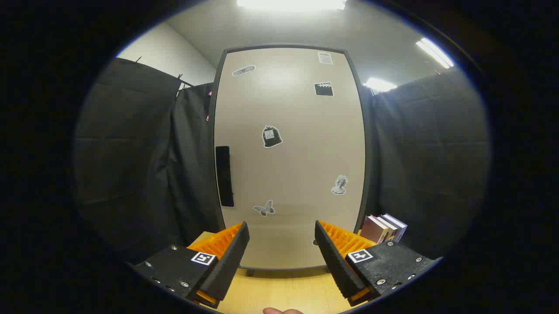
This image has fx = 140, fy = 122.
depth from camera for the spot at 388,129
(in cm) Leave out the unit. 84.0
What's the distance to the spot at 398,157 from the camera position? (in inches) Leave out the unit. 30.4
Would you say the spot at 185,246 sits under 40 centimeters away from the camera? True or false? False
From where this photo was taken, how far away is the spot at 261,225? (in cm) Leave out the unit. 30.7
